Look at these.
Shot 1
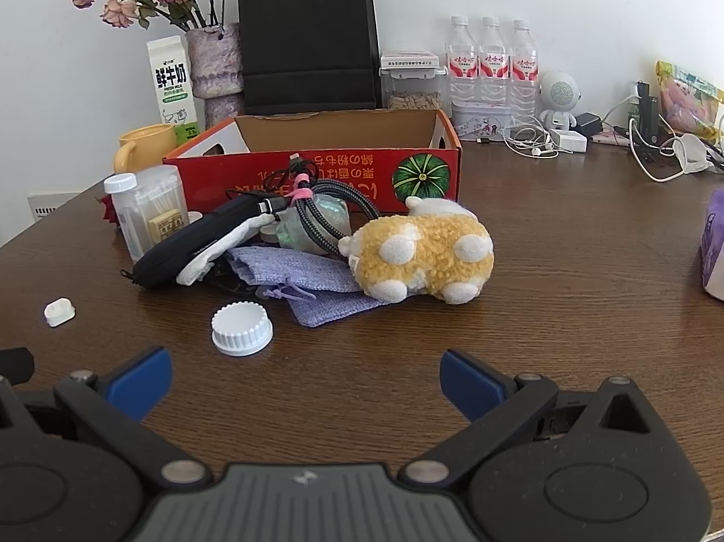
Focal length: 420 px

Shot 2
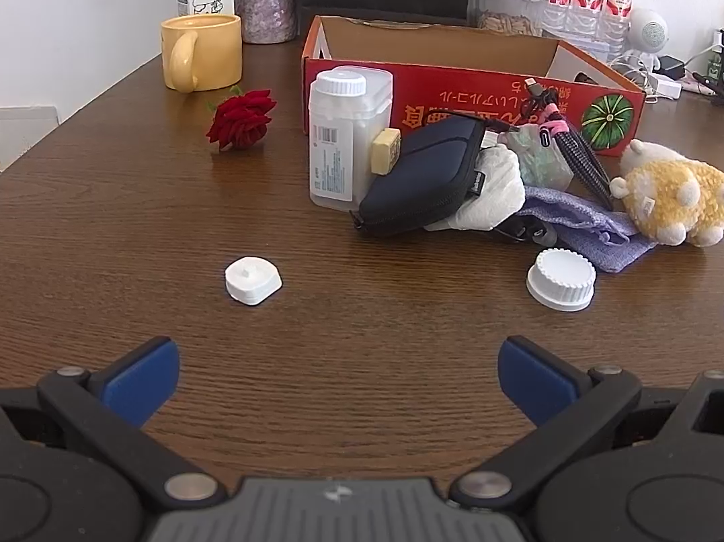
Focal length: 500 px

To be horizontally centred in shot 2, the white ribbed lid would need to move left.
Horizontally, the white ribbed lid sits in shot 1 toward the left.
